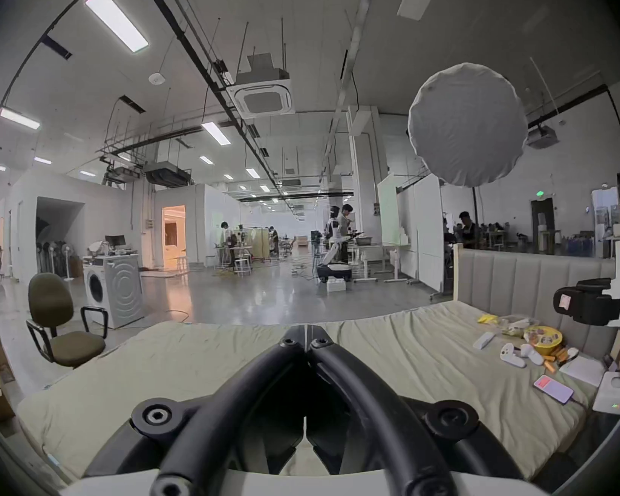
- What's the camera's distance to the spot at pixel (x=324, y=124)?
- About 271.2 in.
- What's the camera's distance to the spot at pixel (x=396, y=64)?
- About 147.7 in.
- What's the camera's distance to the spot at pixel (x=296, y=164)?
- About 319.3 in.
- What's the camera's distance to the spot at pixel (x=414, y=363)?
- About 26.8 in.
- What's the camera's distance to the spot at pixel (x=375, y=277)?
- About 169.4 in.
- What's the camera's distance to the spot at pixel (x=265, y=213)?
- About 303.6 in.
